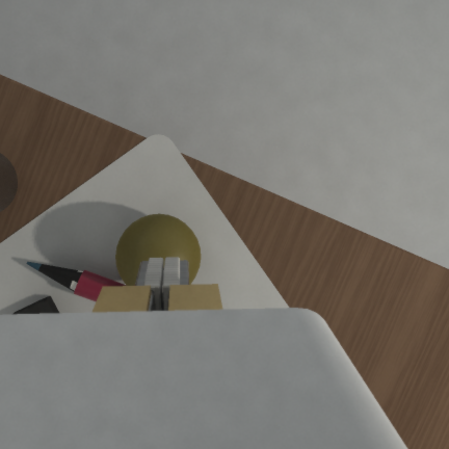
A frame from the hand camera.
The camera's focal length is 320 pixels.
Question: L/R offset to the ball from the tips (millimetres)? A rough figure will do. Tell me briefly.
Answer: Roughly 7 millimetres left.

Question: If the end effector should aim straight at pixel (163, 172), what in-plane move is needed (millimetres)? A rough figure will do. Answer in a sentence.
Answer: The move is 5 millimetres left and 28 millimetres up.

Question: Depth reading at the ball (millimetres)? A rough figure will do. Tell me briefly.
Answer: Roughly 186 millimetres from the viewpoint.

